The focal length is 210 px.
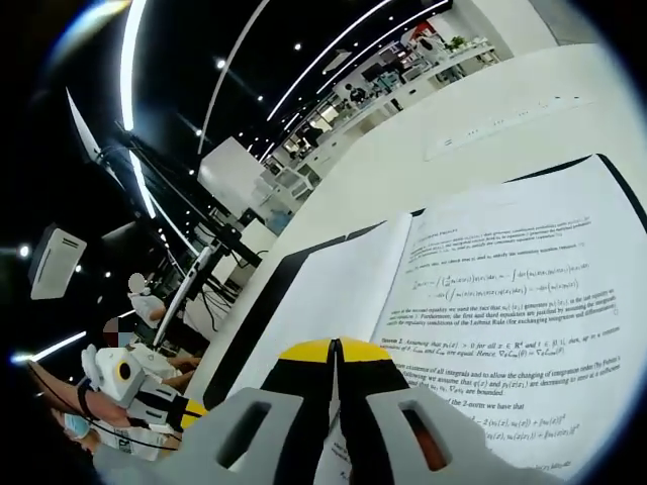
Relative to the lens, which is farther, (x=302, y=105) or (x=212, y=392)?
(x=302, y=105)

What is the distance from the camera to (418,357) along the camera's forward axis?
0.09 meters

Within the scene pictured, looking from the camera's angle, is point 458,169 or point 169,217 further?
point 169,217

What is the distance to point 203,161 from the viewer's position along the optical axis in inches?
146.05

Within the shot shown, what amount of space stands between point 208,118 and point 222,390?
4105mm

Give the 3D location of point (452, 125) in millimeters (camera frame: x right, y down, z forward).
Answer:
(204, -205, 276)

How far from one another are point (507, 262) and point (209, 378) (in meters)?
0.43

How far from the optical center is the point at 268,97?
393.6cm

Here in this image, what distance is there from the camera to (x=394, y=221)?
8.06 inches

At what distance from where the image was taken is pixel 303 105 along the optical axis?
15.350ft

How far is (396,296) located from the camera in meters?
0.14

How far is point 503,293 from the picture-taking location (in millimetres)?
79

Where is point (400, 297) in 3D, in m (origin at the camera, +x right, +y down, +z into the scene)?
(0.046, 0.033, 0.134)

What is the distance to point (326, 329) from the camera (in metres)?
0.17

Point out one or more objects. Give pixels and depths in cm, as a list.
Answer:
- printed page (505,293): 7.8 cm

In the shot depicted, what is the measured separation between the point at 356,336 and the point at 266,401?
0.10 metres

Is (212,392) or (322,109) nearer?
(212,392)

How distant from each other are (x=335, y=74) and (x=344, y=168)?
5835 millimetres
